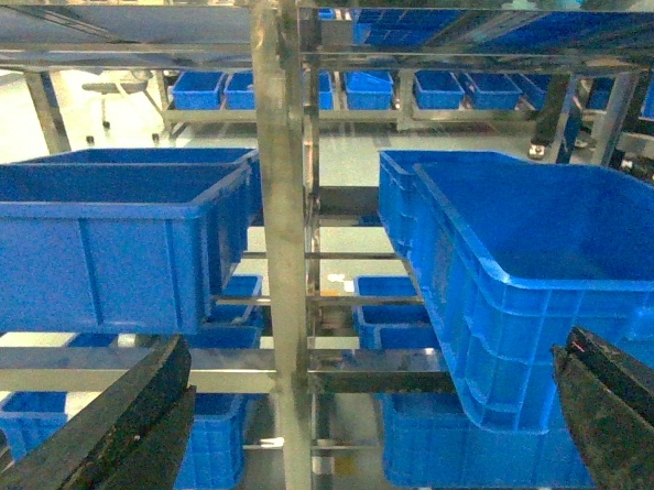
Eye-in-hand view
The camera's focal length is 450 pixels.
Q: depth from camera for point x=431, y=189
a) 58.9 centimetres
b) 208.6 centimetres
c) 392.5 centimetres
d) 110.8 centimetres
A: a)
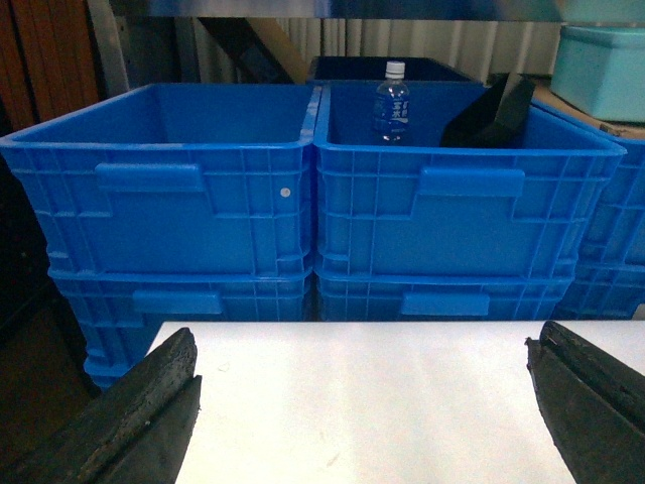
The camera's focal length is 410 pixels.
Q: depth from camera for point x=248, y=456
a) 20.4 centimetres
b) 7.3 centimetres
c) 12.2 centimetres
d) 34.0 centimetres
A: d)
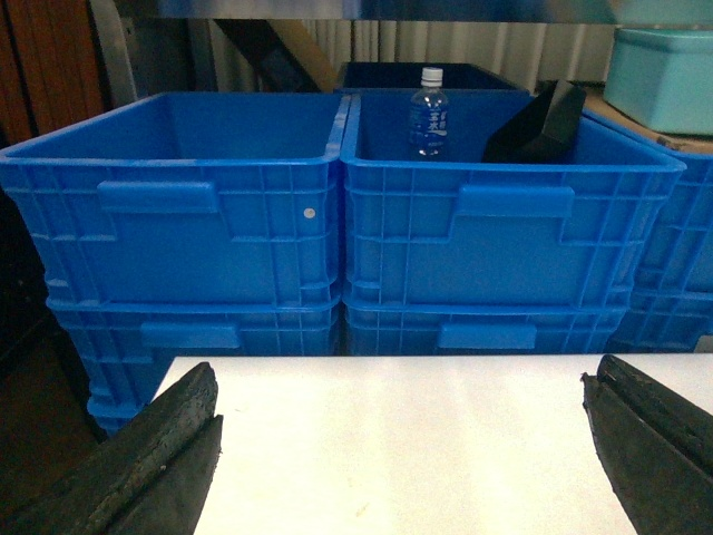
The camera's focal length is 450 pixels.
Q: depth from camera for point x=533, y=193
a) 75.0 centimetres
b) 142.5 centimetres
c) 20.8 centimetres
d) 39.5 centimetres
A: d)
